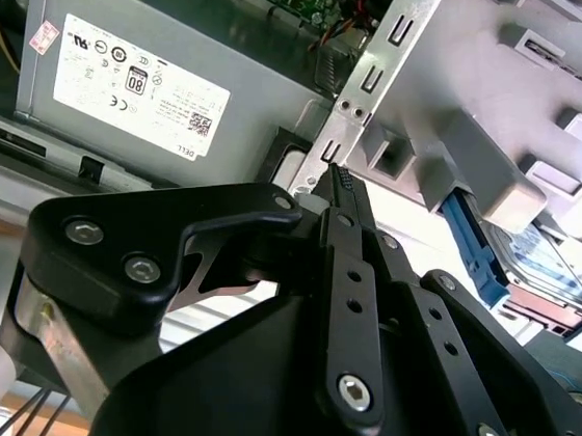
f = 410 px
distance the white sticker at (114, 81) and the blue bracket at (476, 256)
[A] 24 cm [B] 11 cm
A
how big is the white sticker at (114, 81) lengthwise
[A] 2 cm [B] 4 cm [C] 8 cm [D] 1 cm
C
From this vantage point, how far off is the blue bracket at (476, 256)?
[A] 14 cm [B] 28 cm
B
